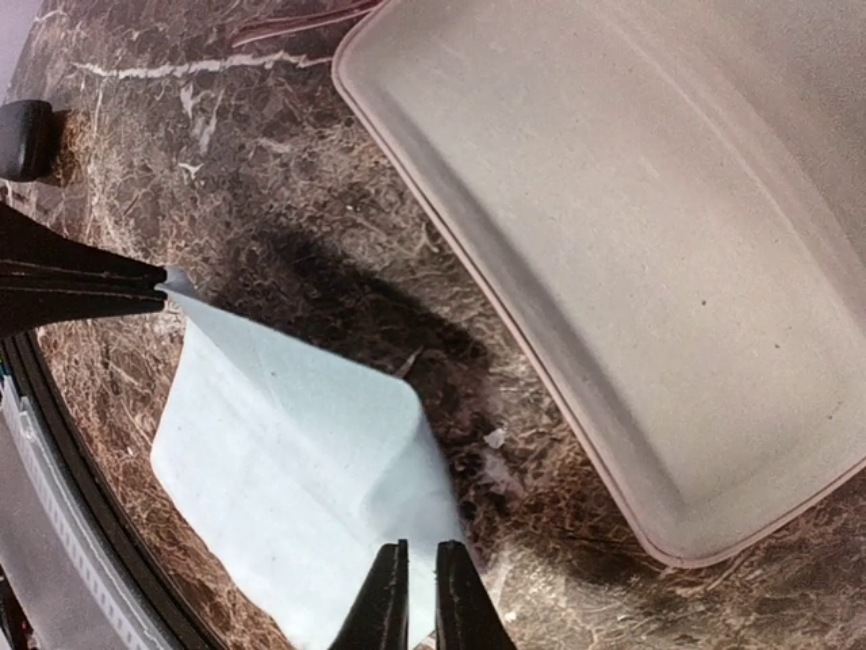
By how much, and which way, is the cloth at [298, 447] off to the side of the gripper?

4.0 centimetres left.

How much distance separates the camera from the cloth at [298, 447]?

~14.2 centimetres.

